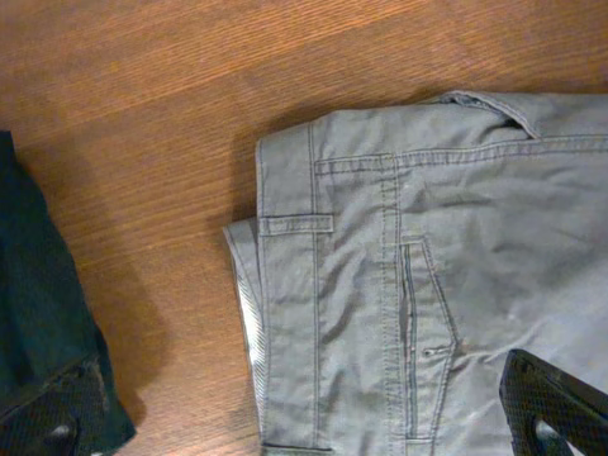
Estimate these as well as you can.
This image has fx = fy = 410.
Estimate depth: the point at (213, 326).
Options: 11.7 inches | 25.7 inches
11.7 inches
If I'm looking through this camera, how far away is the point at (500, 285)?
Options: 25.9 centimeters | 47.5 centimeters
25.9 centimeters
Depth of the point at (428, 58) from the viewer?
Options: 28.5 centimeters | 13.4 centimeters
28.5 centimeters
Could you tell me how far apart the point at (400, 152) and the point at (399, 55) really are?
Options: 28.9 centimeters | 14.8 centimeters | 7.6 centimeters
7.6 centimeters
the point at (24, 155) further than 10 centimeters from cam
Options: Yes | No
Yes
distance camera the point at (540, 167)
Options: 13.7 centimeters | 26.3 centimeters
26.3 centimeters
